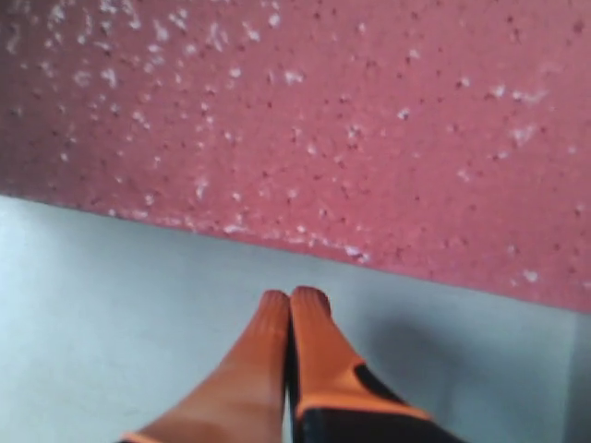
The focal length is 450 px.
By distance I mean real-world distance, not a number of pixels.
<question>How far off is pixel <360, 312> from pixel <581, 319>? Use a full sentence.</question>
<answer>The segment joining pixel <581, 319> and pixel <360, 312> has a length of 6.7 cm.</answer>
<question>How far off is pixel <264, 366> from pixel <243, 313>? Use a full sentence.</question>
<answer>The segment joining pixel <243, 313> and pixel <264, 366> has a length of 8.1 cm.</answer>
<question>How far off is pixel <386, 343> from pixel <116, 312>? Use a full sentence.</question>
<answer>The segment joining pixel <116, 312> and pixel <386, 343> has a length of 9.7 cm.</answer>
<question>For this image, is pixel <360, 312> less than 8 cm away from the camera? Write 1 for yes and 0 for no.</question>
<answer>0</answer>
<question>Give me the depth of pixel <386, 343>. Tell me briefly.</question>
<answer>Pixel <386, 343> appears at a camera distance of 15.0 cm.</answer>
<question>Looking at this photo, what's the depth of pixel <264, 366>? Use a full sentence.</question>
<answer>From the viewpoint of this photo, pixel <264, 366> is 7.9 cm away.</answer>
